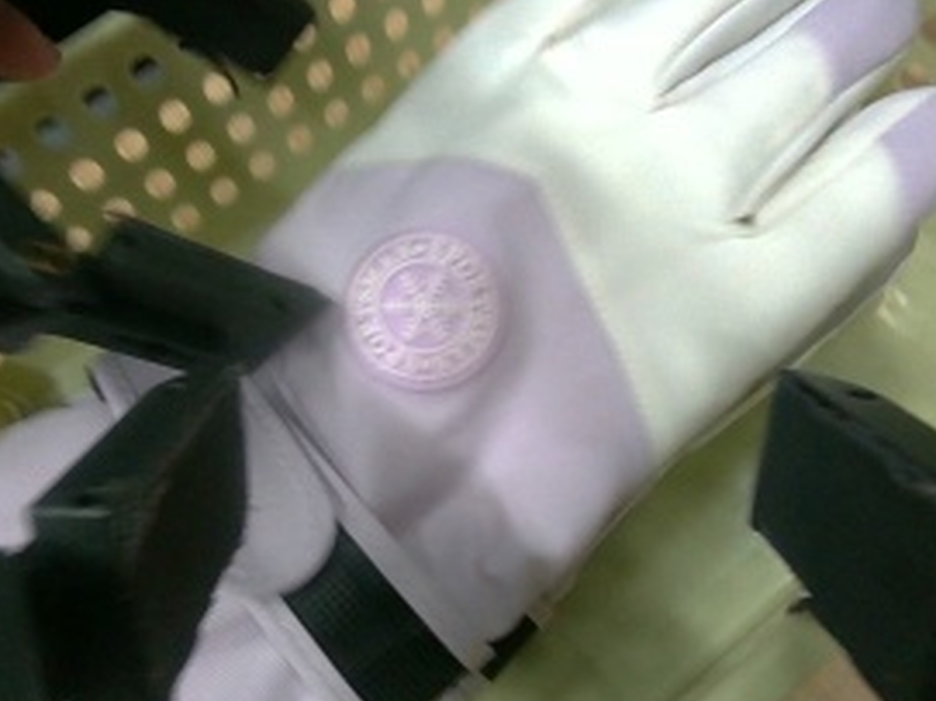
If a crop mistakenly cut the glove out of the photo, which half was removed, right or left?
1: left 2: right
2: right
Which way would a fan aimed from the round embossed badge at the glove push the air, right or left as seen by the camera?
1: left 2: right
2: right
